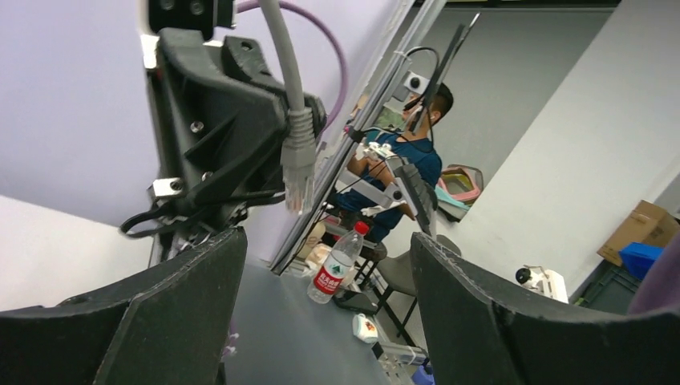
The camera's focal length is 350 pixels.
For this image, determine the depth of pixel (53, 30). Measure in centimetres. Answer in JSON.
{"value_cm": 56.6}
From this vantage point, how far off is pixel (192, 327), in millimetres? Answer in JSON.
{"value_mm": 98}
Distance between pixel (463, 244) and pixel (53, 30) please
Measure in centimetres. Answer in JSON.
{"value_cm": 253.0}
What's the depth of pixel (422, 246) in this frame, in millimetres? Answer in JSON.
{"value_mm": 127}
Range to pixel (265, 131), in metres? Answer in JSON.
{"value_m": 0.140}
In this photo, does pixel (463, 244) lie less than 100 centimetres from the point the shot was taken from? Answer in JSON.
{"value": false}
